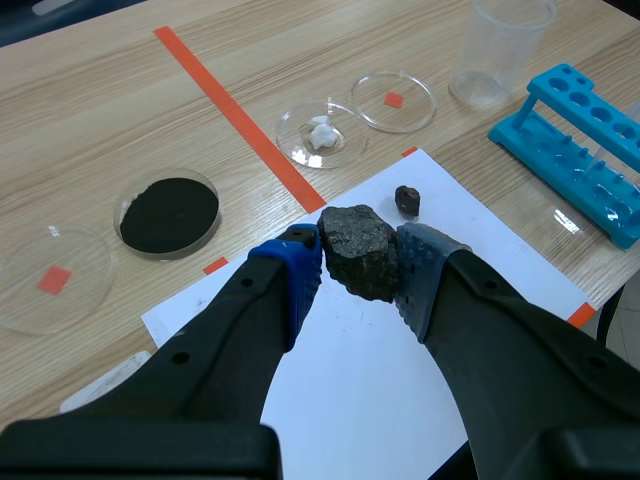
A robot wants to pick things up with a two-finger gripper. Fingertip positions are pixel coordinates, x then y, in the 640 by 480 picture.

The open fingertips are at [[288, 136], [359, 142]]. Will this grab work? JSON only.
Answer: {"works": true}

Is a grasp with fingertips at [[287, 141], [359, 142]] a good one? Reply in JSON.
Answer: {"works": true}

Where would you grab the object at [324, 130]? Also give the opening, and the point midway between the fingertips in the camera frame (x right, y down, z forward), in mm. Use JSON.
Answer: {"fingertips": [[296, 137], [347, 133]], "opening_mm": 50, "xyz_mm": [-1, -109, 383]}

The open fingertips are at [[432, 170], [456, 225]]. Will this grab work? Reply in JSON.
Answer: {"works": false, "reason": "misses"}

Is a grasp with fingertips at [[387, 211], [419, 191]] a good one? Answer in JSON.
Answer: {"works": true}

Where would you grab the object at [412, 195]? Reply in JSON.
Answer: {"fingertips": [[380, 196], [429, 214]]}

